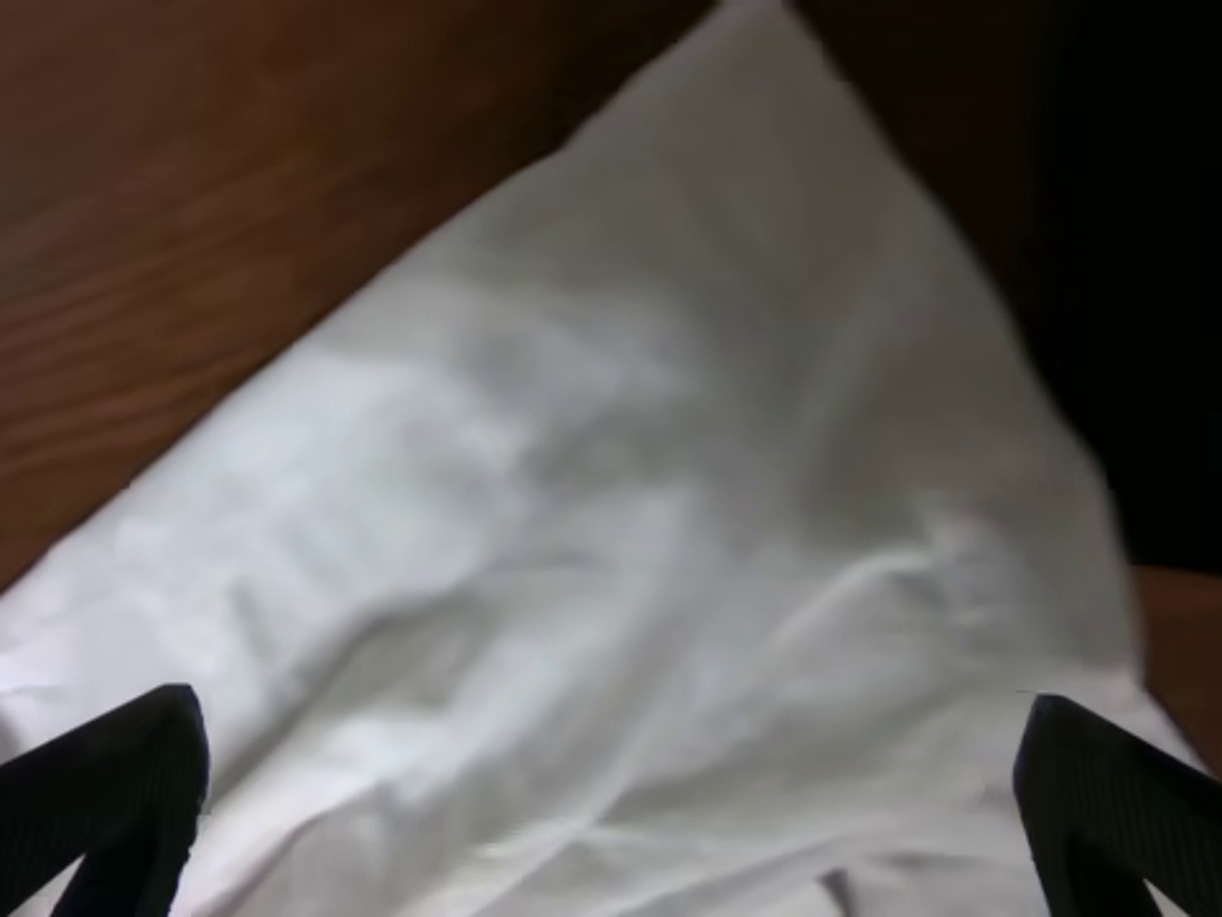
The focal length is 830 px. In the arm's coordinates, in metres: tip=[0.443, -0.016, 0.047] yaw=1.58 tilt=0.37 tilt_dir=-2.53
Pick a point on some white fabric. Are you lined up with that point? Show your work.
White fabric: pixel (619, 587)
Going straight down, the gripper lands at: (675, 617)
Error right in the picture ~ -0.010 m
Error up in the picture ~ 0.005 m
Picture right, in the arm's axes = (cos(yaw), sin(yaw)) = (cos(1.58), sin(1.58)) = (-0.009, 1.000)
Picture up, in the arm's axes = (-sin(yaw), cos(yaw)) = (-1.000, -0.009)
Move = error right * picture right + error up * picture up = -0.010 * (-0.009, 1.000) + 0.005 * (-1.000, -0.009) = (-0.005, -0.010) m
Target = tip + move = (0.443, -0.016) + (-0.005, -0.010) = (0.438, -0.026) m
Distance to move = sqrt((-0.005)**2 + (-0.010)**2) = 0.011 m
Lined up (within 0.02 m)? 0.011 < 0.02, so yes
